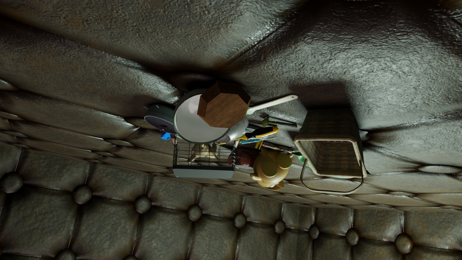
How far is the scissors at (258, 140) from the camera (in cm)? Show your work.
Edges: (239, 142), (277, 137)
Actual size across the line of sight ≈ 12.5 cm
Size in pixels = √((277 − 239)² + (142 − 137)²) = 38 px
Focal length ≈ 330 px
Distance from the camera = focal length × actual size / size in pixels = 330 × 12.5 / 38 = 108.6 cm
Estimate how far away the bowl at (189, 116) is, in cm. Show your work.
Edges: (186, 93), (214, 141)
Actual size across the line of sight ≈ 14.3 cm
Size in pixels = √((214 − 186)² + (141 − 93)²) = 56 px
Distance from the camera = focal length × actual size / size in pixels = 330 × 14.3 / 56 = 84.3 cm
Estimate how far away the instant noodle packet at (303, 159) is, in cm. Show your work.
Edges: (292, 153), (370, 174)
Actual size across the line of sight ≈ 27.6 cm
Size in pixels = √((370 − 292)² + (174 − 153)²) = 81 px
Distance from the camera = focal length × actual size / size in pixels = 330 × 27.6 / 81 = 112.4 cm
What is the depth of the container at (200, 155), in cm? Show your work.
Edges: (173, 156), (234, 158)
Actual size across the line of sight ≈ 21.8 cm
Size in pixels = √((234 − 173)² + (158 − 156)²) = 61 px
Distance from the camera = focal length × actual size / size in pixels = 330 × 21.8 / 61 = 117.9 cm
